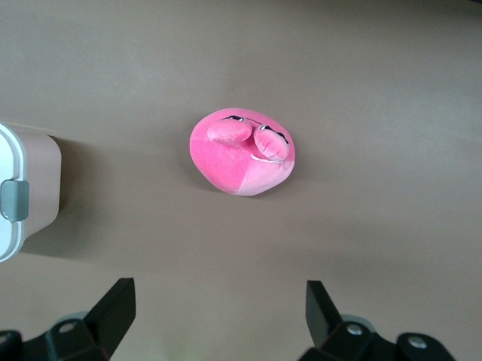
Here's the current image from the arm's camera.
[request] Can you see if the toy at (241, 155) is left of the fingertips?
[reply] no
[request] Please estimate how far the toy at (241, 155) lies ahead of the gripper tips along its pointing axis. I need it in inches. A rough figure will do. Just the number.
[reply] 11
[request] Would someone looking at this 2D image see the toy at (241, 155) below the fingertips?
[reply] no
